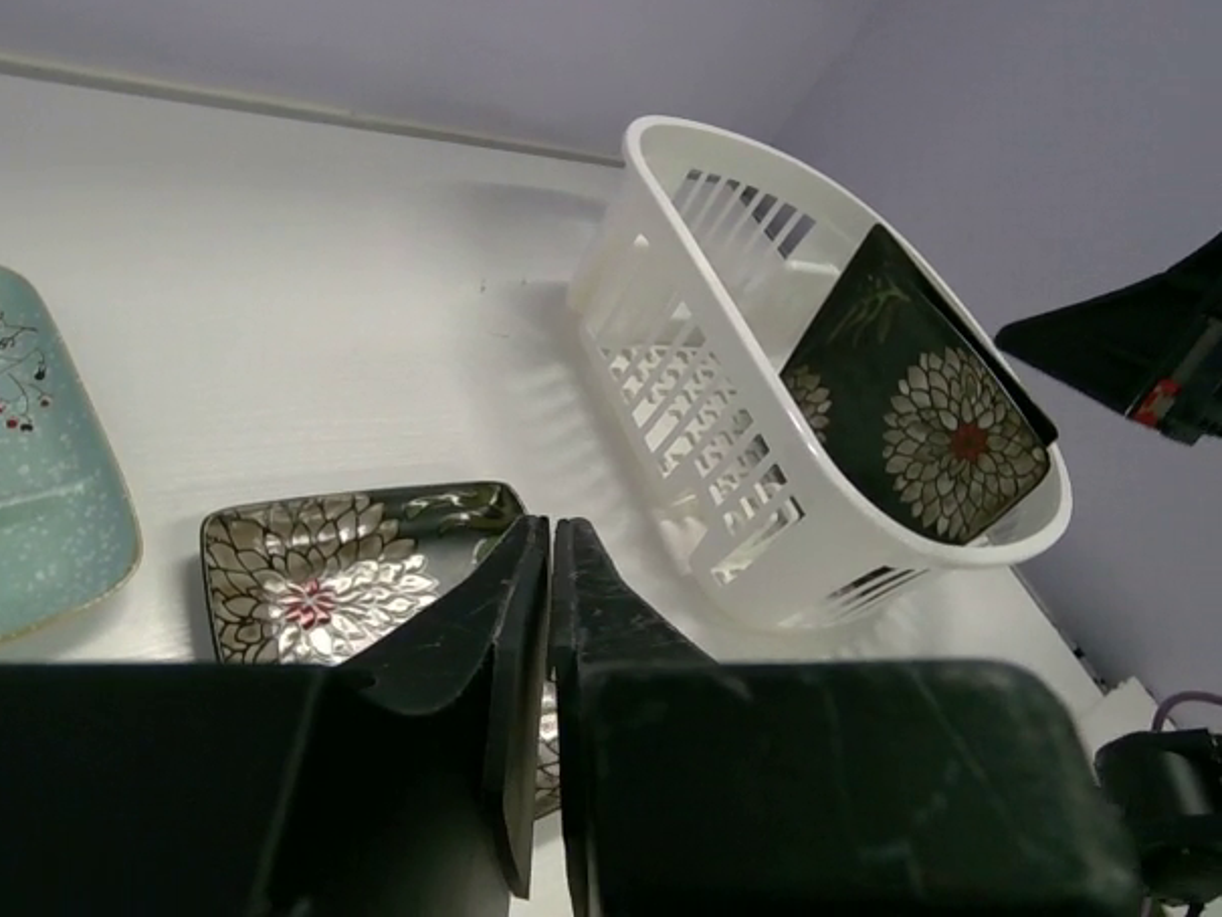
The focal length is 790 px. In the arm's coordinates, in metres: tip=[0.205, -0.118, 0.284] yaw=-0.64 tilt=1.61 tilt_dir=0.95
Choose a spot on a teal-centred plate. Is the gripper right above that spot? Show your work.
Teal-centred plate: pixel (35, 534)
Going straight down, the gripper lands at: (269, 864)
Gap right in the picture ≈ -0.137 m
Gap up in the picture ≈ 0.121 m
Picture right, in the arm's axes = (cos(yaw), sin(yaw)) = (cos(-0.64), sin(-0.64)) = (0.802, -0.597)
Picture up, in the arm's axes = (-sin(yaw), cos(yaw)) = (0.597, 0.802)
Move = gap right * picture right + gap up * picture up = -0.137 * (0.802, -0.597) + 0.121 * (0.597, 0.802) = (-0.038, 0.179) m
Target = tip + move = (0.205, -0.118) + (-0.038, 0.179) = (0.167, 0.061) m
Length of the move = sqrt((-0.038)^2 + 0.179^2) = 0.183 m
Lined up (within 0.02 m)? 0.183 >= 0.02, so no
